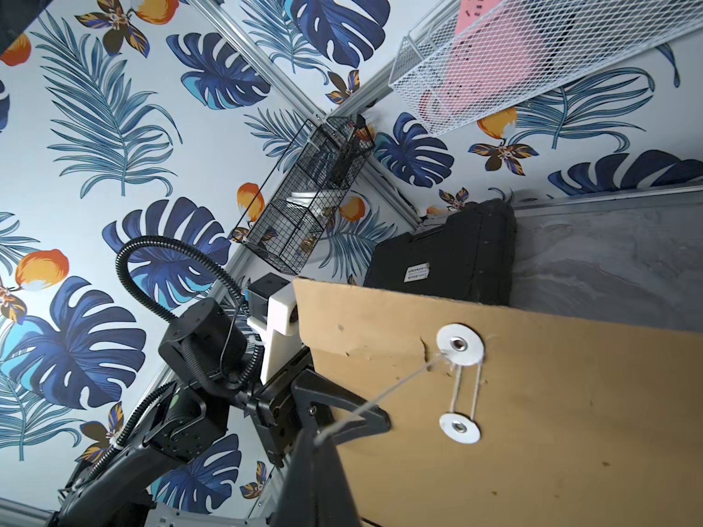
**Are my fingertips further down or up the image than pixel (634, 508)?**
up

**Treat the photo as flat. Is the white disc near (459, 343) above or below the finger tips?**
above

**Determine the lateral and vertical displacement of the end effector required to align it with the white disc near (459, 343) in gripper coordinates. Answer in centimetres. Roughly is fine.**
8 right, then 2 down

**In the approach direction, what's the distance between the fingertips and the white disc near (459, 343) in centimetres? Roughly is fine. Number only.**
8

